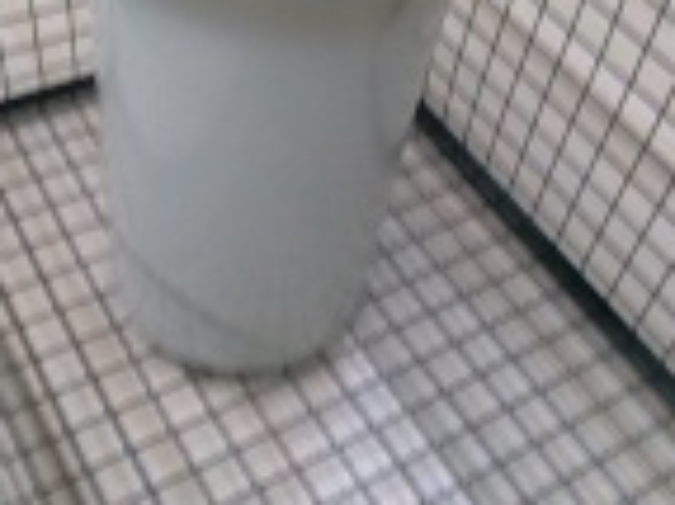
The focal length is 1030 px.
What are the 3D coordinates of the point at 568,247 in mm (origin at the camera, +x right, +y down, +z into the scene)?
(77, -2, 354)

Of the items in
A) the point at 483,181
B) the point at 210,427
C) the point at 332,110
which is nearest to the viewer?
the point at 332,110

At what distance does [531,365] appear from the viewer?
32.2 centimetres

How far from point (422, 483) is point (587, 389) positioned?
6.3 centimetres

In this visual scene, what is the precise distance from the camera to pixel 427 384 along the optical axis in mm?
311

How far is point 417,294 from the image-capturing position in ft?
1.089

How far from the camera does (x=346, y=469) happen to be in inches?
11.44

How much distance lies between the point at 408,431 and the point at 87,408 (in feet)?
0.302

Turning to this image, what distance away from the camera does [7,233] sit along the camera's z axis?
12.73 inches

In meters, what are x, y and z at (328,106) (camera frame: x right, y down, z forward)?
(-0.002, -0.031, 0.215)

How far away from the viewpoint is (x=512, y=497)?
293 millimetres

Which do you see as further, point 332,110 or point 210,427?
point 210,427

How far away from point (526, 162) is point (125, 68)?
7.70 inches

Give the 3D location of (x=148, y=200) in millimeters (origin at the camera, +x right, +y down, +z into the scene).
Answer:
(-46, -13, 247)

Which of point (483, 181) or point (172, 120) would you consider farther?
point (483, 181)

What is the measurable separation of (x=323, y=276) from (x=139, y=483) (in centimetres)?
7.6

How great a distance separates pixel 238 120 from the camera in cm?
21.5

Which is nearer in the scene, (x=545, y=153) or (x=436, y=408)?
(x=436, y=408)

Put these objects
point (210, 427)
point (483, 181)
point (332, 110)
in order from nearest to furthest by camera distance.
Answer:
point (332, 110), point (210, 427), point (483, 181)

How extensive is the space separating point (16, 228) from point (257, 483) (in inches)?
4.51

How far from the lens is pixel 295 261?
10.18 inches

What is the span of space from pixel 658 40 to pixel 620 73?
0.107 ft

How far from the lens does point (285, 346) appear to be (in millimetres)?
292
